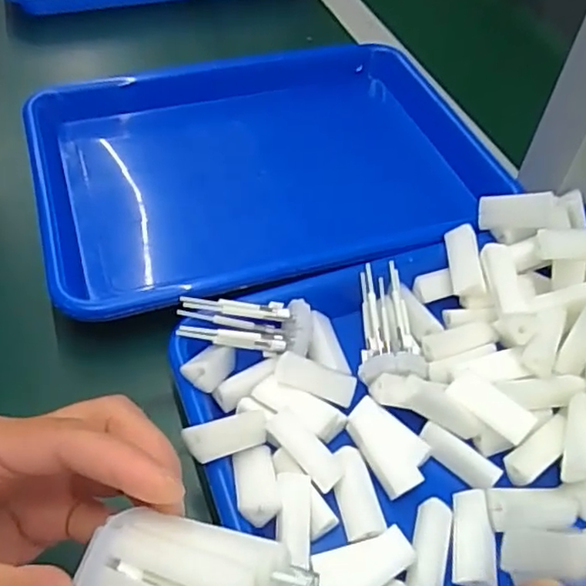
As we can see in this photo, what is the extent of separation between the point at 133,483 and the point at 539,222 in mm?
307

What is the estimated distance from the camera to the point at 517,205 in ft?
1.304

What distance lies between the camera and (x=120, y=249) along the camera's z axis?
1.408ft

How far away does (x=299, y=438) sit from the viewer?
31.4 cm

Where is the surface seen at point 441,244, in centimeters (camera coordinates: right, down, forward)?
(9.8, -3.2, 41.4)

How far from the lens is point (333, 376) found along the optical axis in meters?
0.347

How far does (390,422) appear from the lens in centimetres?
33.2

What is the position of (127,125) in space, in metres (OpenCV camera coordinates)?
(-0.142, -0.143, 0.532)

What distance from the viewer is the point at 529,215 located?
393 mm

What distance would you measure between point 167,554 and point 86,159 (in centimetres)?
40.4

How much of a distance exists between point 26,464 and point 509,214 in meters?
0.322

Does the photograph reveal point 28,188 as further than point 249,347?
Yes

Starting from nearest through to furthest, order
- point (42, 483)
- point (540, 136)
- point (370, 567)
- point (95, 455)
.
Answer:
point (95, 455) < point (42, 483) < point (370, 567) < point (540, 136)

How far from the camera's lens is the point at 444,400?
328 mm

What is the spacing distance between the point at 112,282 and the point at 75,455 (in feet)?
0.749

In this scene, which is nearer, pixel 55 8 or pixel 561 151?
pixel 561 151

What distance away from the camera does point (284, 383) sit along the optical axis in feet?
1.111

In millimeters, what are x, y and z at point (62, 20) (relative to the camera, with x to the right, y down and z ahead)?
(-239, -283, 650)

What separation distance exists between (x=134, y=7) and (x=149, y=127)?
0.682ft

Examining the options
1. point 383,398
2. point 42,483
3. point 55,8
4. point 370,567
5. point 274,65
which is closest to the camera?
point 42,483

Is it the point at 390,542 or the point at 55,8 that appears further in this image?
the point at 55,8

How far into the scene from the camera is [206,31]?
0.673m

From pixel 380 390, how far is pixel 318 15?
51.7 centimetres
